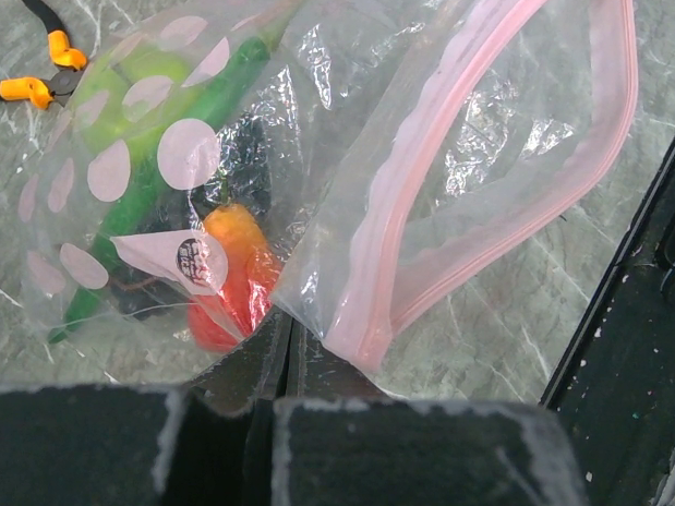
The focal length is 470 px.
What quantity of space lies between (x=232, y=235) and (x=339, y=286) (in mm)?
61

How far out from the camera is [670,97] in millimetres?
325

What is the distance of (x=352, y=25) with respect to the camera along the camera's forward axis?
0.161 meters

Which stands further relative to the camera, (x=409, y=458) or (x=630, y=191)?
(x=630, y=191)

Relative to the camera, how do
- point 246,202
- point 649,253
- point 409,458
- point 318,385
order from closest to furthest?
point 409,458 → point 318,385 → point 246,202 → point 649,253

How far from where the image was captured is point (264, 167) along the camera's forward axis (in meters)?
0.163

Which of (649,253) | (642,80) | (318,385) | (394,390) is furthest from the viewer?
(642,80)

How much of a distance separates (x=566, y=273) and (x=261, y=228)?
20.8cm

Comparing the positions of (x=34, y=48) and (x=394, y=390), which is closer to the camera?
(x=394, y=390)

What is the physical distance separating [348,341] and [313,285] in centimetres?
1.7

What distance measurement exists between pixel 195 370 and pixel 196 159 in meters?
0.152

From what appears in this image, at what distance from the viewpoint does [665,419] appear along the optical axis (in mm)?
261

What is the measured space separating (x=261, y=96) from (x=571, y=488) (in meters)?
0.158

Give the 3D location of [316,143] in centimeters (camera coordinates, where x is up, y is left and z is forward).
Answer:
(3.7, 0.7, 16.0)

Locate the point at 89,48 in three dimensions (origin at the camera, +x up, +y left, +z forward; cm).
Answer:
(15.4, 18.7, 34.4)

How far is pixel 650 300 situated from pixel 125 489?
1.050ft

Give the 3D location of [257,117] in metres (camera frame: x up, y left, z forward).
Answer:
(0.048, 0.028, 0.165)

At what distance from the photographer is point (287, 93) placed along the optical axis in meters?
0.164

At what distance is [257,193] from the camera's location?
16.3 cm

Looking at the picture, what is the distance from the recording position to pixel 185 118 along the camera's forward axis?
0.563 feet

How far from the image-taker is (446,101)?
0.123m

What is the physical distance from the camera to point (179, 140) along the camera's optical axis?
16.9 cm

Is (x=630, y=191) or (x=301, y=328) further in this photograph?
(x=630, y=191)
